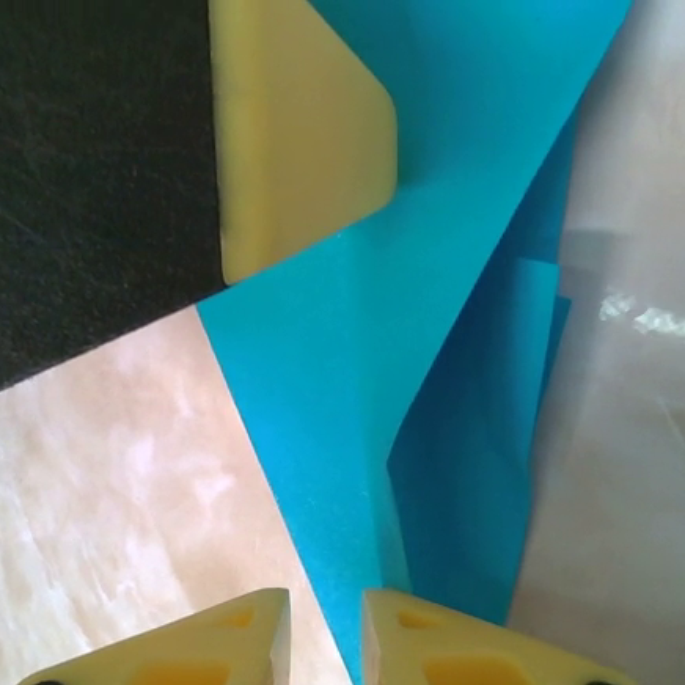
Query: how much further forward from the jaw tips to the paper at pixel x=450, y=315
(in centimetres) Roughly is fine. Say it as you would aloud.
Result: Two centimetres.
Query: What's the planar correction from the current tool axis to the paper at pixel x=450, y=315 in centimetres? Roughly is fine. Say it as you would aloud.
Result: Right two centimetres and up four centimetres.
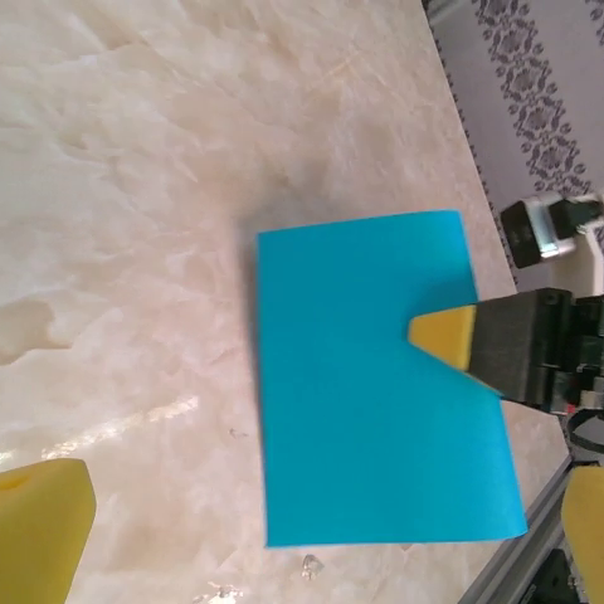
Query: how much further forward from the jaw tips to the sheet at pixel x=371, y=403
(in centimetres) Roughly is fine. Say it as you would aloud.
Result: Sixteen centimetres.
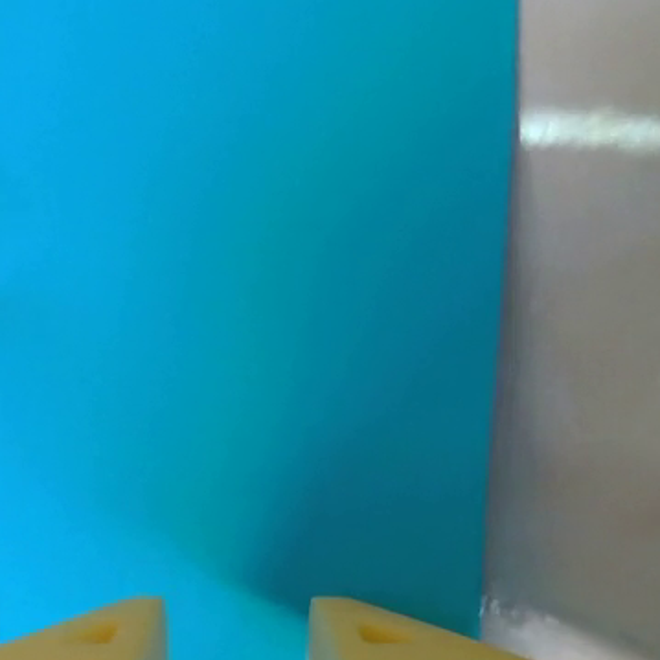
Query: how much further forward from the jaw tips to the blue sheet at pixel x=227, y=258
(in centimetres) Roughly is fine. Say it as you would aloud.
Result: Four centimetres.
